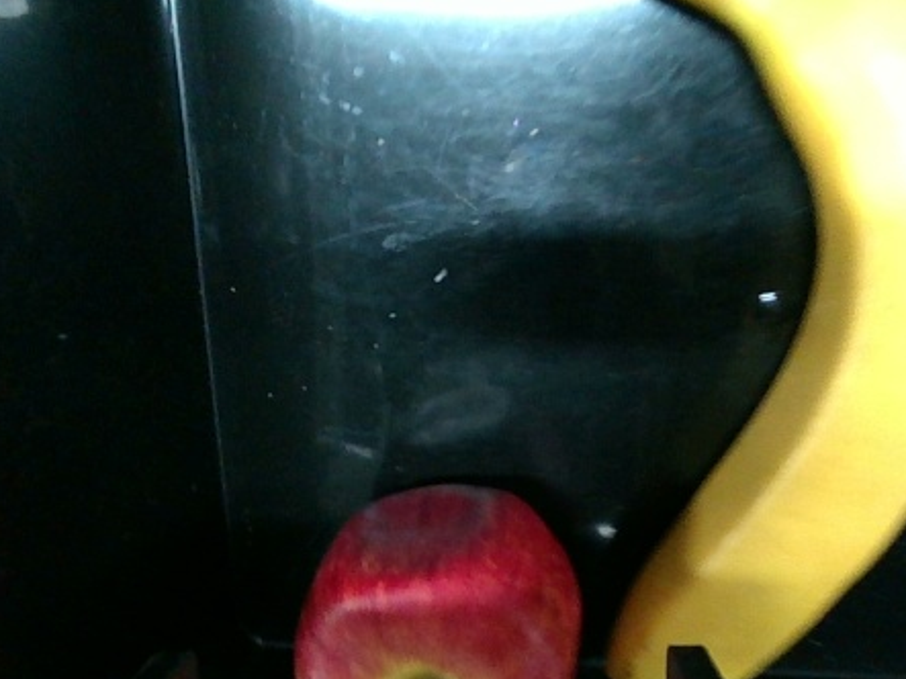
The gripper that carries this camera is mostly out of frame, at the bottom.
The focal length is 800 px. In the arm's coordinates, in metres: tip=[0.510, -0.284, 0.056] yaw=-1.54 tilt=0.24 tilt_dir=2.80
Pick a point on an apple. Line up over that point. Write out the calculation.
Apple: at (436, 645)
Going straight down, the gripper lands at: (438, 658)
Gap right in the picture ≈ -0.001 m
Gap up in the picture ≈ 0.003 m
Picture right, in the arm's axes = (cos(yaw), sin(yaw)) = (cos(-1.54), sin(-1.54)) = (0.031, -1.000)
Picture up, in the arm's axes = (-sin(yaw), cos(yaw)) = (1.000, 0.031)
Move = gap right · picture right + gap up · picture up = -0.001 · (0.031, -1.000) + 0.003 · (1.000, 0.031) = (0.003, 0.001) m
Goal = tip + move = (0.510, -0.284) + (0.003, 0.001) = (0.513, -0.283) m
Distance to move = √(0.003² + 0.001²) = 0.003 m
Lined up already (within 0.02 m)? 0.003 < 0.02, so yes
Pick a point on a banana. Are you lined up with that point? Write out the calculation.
Banana: at (870, 338)
Going straight down, the gripper lands at: (438, 658)
Gap right in the picture ≈ 0.090 m
Gap up in the picture ≈ 0.062 m
Picture right, in the arm's axes = (cos(yaw), sin(yaw)) = (cos(-1.54), sin(-1.54)) = (0.031, -1.000)
Picture up, in the arm's axes = (-sin(yaw), cos(yaw)) = (1.000, 0.031)
Move = gap right · picture right + gap up · picture up = 0.090 · (0.031, -1.000) + 0.062 · (1.000, 0.031) = (0.065, -0.088) m
Goal = tip + move = (0.510, -0.284) + (0.065, -0.088) = (0.575, -0.372) m
Distance to move = √(0.065² + (-0.088)²) = 0.109 m
Lined up (within 0.02 m)? 0.109 ≥ 0.02, so no
